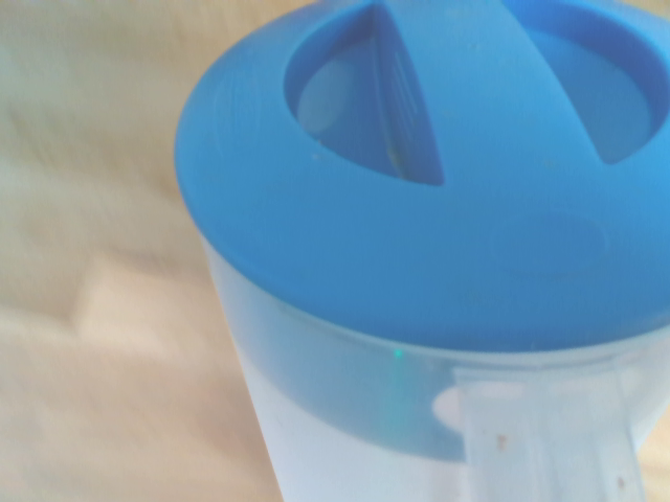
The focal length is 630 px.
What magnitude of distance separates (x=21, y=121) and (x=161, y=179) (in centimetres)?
12.4

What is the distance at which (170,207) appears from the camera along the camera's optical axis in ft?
1.49

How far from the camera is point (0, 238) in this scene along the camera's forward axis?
449 millimetres

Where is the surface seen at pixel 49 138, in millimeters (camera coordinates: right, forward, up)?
(-216, 482, 80)

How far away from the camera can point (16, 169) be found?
472 mm

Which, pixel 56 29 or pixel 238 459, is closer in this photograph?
pixel 238 459

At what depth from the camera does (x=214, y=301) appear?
0.42m

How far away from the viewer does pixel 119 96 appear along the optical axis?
1.624ft

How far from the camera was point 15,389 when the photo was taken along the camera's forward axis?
40.5cm

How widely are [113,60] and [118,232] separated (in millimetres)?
153

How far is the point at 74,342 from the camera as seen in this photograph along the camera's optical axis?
0.42 metres

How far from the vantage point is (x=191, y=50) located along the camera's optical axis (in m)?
0.51

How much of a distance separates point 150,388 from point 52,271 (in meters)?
0.11

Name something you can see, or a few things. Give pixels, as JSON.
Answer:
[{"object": "blue lid", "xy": [440, 187]}]

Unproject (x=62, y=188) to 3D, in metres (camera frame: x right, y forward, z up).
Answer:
(-0.199, 0.465, 0.041)

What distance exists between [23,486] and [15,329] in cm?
10.1
